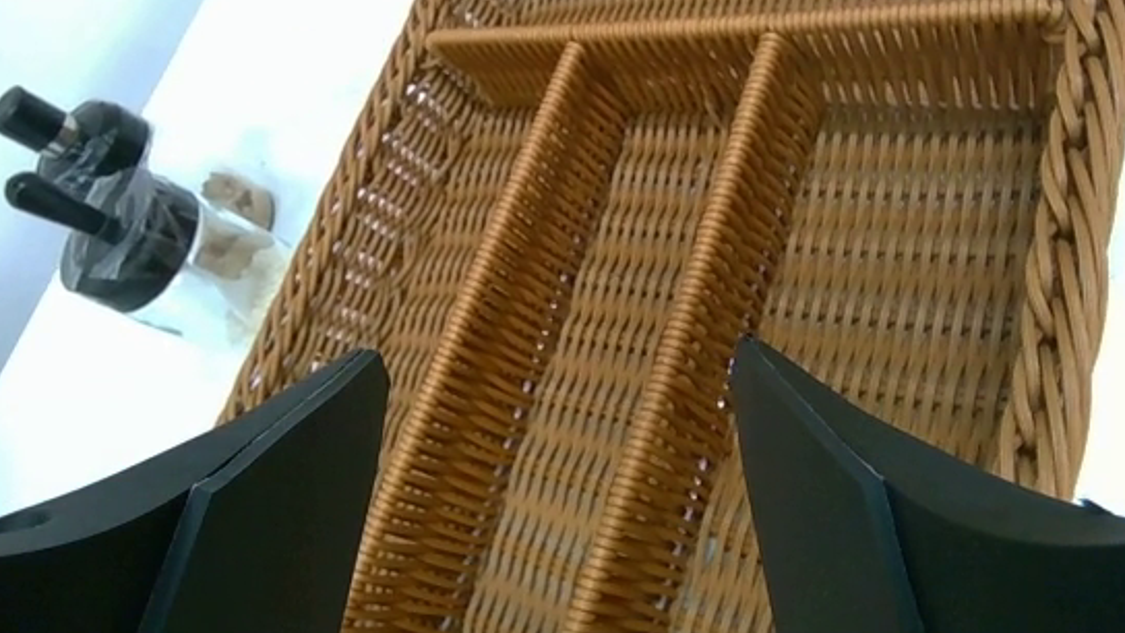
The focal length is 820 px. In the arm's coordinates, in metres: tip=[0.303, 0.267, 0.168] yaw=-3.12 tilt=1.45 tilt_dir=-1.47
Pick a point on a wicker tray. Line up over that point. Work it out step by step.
Wicker tray: pixel (768, 52)
Going straight down, the gripper lands at: (799, 519)
Error right in the picture ≈ 0.028 m, ignoring height (the point only appears left of the landing spot because of the viewpoint)
Error up in the picture ≈ 0.134 m
Picture right, in the arm's axes = (cos(yaw), sin(yaw)) = (cos(-3.12), sin(-3.12)) = (-1.000, -0.022)
Picture up, in the arm's axes = (-sin(yaw), cos(yaw)) = (0.022, -1.000)
Move = error right × picture right + error up × picture up = 0.028 × (-1.000, -0.022) + 0.134 × (0.022, -1.000) = (-0.025, -0.135) m
New position = tip + move = (0.303, 0.267) + (-0.025, -0.135) = (0.278, 0.132) m
Length of the move = √((-0.025)² + (-0.135)²) = 0.137 m
Already lined up (within 0.02 m)? 0.137 ≥ 0.02, so no
